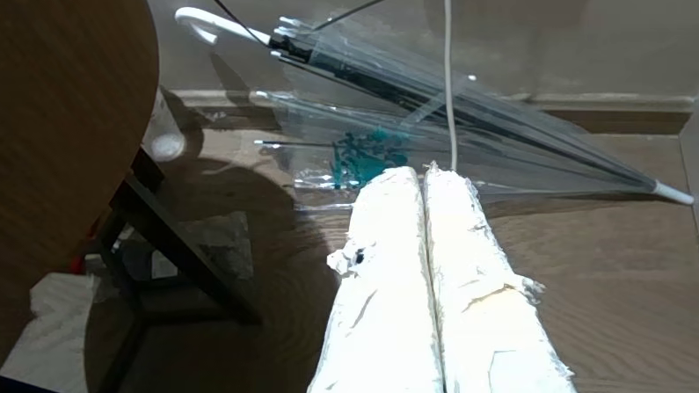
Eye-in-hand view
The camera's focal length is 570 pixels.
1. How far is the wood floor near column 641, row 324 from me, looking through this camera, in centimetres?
69.9
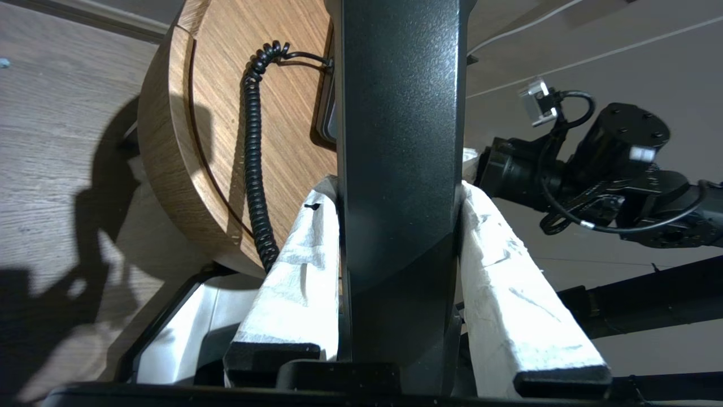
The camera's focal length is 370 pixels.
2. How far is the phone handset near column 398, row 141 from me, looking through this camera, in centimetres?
11.5
